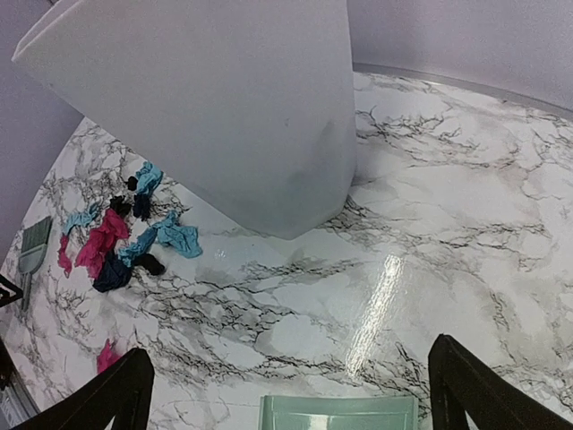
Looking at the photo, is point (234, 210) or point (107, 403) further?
point (234, 210)

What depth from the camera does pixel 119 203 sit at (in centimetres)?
43.5

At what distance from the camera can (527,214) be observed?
0.256 m

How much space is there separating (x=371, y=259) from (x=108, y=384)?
0.874 ft

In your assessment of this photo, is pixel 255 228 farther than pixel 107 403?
Yes

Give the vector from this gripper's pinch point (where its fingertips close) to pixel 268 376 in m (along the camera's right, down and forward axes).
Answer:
(-0.012, 0.109, 0.181)

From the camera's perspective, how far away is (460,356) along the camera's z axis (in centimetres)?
7.4

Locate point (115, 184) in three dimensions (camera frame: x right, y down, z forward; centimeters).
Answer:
(-28.2, -5.0, 48.2)

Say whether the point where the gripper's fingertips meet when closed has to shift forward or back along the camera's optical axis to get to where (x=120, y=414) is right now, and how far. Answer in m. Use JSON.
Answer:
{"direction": "back", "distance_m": 0.023}

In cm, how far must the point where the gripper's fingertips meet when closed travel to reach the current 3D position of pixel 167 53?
12.5

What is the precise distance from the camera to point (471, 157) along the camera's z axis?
30.5 cm

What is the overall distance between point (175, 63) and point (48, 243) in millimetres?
571

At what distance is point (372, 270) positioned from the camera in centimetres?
29.0

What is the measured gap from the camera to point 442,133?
0.329 m

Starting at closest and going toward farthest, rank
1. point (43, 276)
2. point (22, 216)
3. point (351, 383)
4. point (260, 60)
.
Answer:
point (260, 60) < point (351, 383) < point (43, 276) < point (22, 216)

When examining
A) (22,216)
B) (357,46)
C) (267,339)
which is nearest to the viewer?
(267,339)

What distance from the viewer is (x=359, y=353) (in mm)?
259

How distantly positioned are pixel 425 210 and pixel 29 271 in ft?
2.296

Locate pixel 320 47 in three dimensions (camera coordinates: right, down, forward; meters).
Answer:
(0.021, -0.087, 0.145)

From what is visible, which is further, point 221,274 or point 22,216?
point 22,216

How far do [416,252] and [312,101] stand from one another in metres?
0.191

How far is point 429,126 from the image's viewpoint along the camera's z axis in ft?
1.113

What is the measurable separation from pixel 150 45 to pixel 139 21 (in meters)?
0.012

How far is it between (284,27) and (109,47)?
7.5 centimetres

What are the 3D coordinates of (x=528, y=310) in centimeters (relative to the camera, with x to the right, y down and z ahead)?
(23.8, 9.3, 21.8)

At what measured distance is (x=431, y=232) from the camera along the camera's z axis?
0.940 feet

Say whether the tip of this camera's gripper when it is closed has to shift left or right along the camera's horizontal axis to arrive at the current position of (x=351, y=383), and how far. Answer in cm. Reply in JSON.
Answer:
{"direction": "right", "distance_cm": 6.5}
